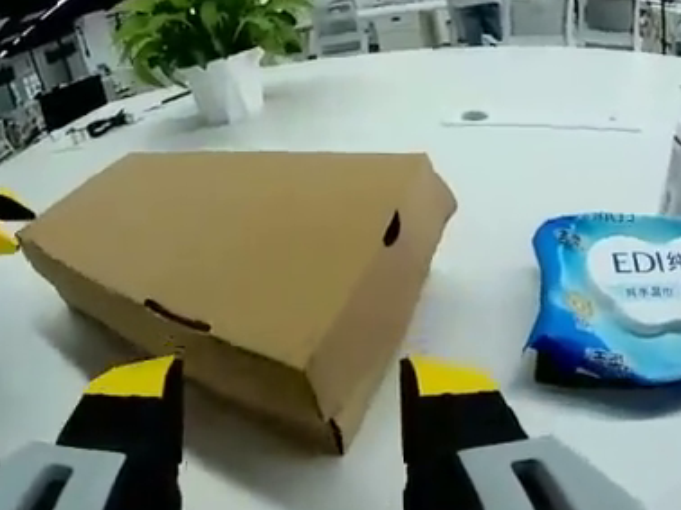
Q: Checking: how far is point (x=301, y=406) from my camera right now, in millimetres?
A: Close to 141 millimetres.
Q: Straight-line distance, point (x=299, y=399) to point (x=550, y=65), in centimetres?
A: About 82.6 centimetres, straight-line.
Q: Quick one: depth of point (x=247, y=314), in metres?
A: Looks like 0.140 metres.
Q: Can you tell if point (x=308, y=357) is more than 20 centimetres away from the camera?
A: no
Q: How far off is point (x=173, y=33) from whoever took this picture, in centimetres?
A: The camera is 53.8 centimetres from point (x=173, y=33).
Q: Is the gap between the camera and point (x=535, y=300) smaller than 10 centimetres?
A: no
